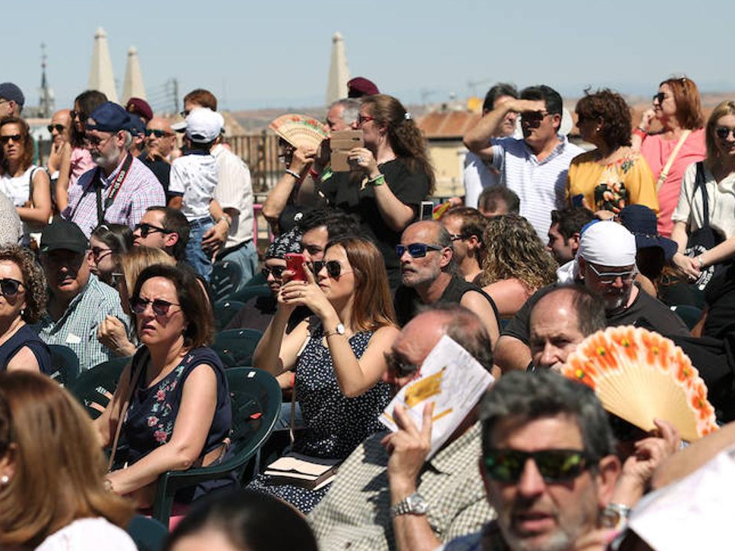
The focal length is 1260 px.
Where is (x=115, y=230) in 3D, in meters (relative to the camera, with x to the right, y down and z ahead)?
(-1.49, -0.27, 7.41)

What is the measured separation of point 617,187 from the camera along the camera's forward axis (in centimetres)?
742

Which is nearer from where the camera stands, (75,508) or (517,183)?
(75,508)

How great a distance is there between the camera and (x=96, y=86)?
71.8 feet

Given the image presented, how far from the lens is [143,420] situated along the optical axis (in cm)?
498

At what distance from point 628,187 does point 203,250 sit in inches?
124

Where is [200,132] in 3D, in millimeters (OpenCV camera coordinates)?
(-1236, -1057, 9278)

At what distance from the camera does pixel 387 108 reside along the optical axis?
24.8ft

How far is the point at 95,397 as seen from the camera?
5741mm

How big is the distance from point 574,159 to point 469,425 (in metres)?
4.17

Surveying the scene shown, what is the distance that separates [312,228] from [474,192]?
2359mm

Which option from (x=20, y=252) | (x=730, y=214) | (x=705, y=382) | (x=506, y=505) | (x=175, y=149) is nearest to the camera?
(x=506, y=505)

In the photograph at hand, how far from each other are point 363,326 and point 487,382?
174 cm

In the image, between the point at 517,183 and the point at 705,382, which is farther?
the point at 517,183

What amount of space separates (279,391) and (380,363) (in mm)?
436

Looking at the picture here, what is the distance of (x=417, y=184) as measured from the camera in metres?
7.47

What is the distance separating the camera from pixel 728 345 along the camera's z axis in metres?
4.70

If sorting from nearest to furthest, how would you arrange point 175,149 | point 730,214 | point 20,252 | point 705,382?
point 705,382 < point 20,252 < point 730,214 < point 175,149

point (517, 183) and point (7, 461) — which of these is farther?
point (517, 183)

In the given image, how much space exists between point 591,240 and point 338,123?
2.84 meters

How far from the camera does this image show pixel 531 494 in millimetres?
2706

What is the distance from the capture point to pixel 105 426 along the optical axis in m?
5.19

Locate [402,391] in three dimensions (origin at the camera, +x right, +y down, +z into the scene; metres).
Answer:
(0.10, 0.35, 3.80)
